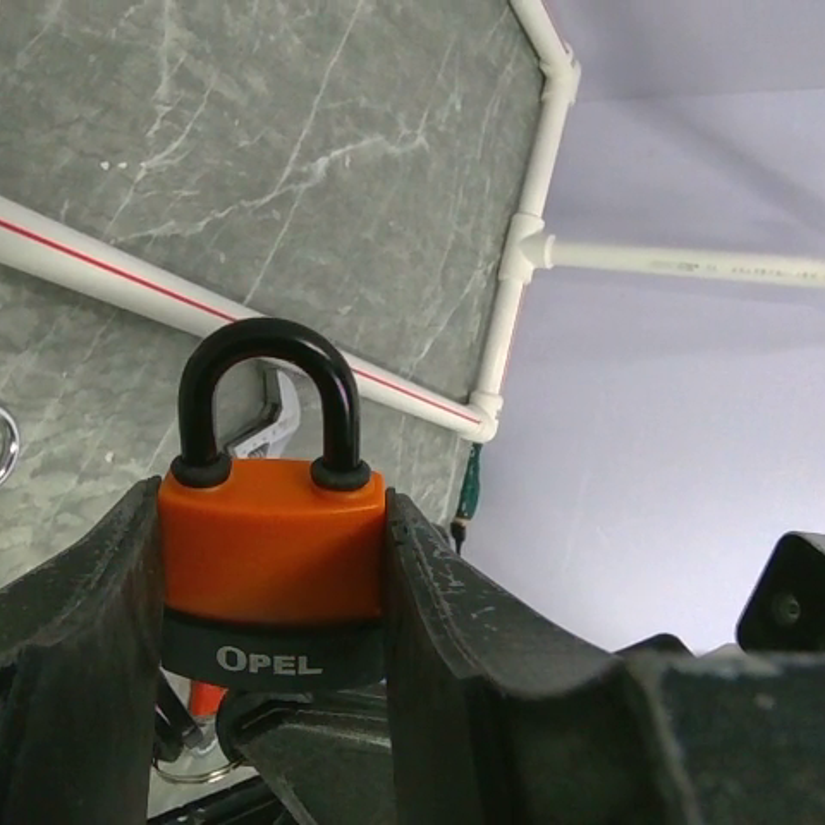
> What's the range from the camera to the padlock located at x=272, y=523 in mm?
127 mm
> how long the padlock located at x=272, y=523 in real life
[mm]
66 mm
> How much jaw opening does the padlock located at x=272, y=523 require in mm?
40 mm
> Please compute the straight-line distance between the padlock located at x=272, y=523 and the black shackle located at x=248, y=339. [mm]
32 mm
